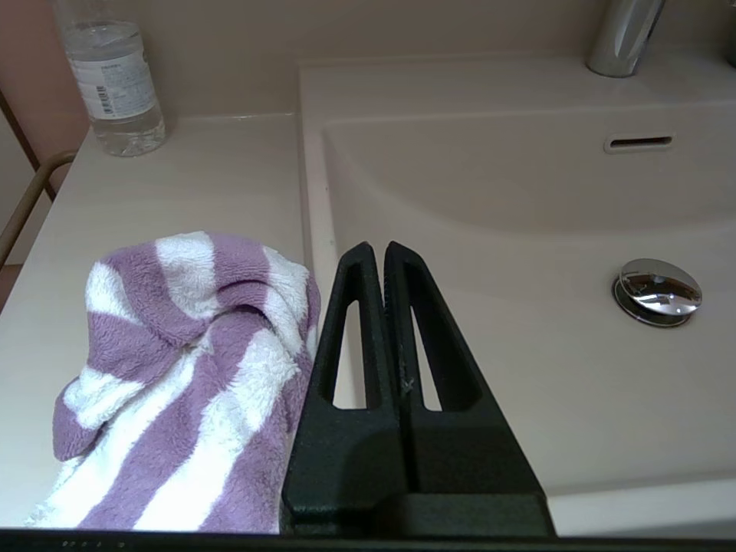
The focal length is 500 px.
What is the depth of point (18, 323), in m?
0.343
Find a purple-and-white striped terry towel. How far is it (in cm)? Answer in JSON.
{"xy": [179, 405], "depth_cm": 23.0}
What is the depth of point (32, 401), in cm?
30.1
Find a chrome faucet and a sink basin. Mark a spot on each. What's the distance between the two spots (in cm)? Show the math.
Chrome faucet: at (632, 37), depth ≈ 45.2 cm
Sink basin: at (543, 171), depth ≈ 47.2 cm
Gap across the image ≈ 14.0 cm
Depth gap = 47.2 - 45.2 = 2.0 cm
Distance = √(gap across the image² + depth gap²) = √(14.0² + 2.0²) = 14.1 cm
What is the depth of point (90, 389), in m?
0.224
